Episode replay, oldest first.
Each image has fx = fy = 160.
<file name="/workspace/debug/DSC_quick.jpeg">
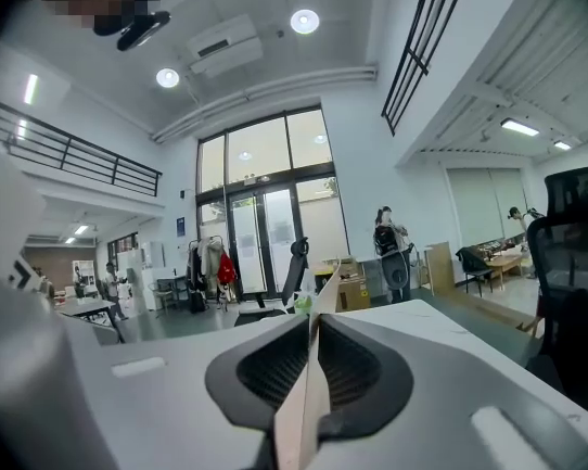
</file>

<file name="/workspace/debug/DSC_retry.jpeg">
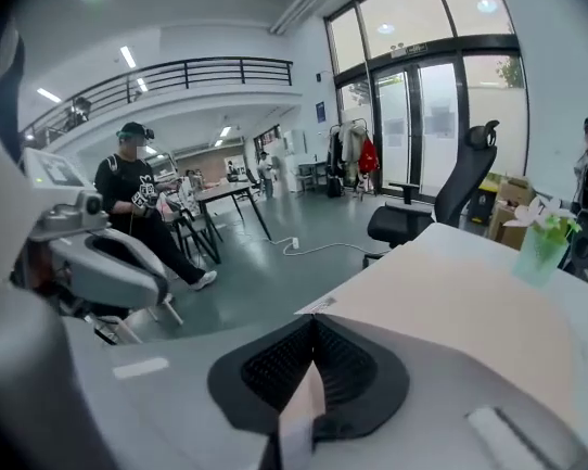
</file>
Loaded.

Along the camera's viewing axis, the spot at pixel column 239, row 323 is 3.4 feet out.
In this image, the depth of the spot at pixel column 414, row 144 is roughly 6.7 feet.
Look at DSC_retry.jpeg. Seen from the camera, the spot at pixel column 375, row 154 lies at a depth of 8.0 feet.
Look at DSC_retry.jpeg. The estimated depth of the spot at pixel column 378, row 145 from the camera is 8.6 feet.
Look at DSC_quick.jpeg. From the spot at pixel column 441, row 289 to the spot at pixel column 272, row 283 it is 10.6 feet.
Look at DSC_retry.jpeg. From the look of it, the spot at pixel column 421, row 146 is 6.5 feet from the camera.
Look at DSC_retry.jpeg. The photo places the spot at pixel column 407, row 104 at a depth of 6.1 feet.
